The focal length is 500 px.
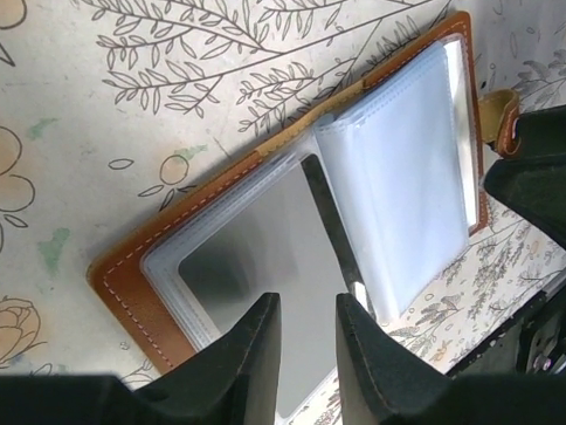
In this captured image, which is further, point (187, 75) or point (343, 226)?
point (343, 226)

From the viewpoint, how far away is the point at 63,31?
0.366 feet

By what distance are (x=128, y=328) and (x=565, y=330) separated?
0.34m

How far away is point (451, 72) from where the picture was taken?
18.2 centimetres

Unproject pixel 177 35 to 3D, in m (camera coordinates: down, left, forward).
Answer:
(-0.043, 0.026, 0.127)

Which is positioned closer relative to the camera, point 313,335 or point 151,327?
point 151,327

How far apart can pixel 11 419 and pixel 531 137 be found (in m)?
0.23

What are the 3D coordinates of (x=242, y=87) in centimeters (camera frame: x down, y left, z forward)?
(-3.5, 1.1, 14.2)

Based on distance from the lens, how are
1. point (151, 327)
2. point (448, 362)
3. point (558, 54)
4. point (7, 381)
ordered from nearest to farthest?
1. point (7, 381)
2. point (151, 327)
3. point (558, 54)
4. point (448, 362)

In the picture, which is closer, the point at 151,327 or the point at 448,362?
the point at 151,327

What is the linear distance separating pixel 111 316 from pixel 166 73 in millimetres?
67

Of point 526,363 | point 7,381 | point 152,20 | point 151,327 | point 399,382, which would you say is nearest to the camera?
point 7,381

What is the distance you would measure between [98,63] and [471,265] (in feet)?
0.69

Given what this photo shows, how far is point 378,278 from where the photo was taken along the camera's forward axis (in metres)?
0.19

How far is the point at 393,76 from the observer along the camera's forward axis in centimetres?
16.8

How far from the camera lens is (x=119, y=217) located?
0.13 m

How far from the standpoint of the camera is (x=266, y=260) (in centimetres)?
16.0

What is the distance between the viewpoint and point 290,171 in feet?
0.51

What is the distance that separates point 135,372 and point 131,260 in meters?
0.04

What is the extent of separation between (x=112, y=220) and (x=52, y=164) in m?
0.02

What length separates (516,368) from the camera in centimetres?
35.0

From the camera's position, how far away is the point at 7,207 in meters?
0.12

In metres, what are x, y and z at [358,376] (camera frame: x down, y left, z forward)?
(0.028, -0.013, 0.083)
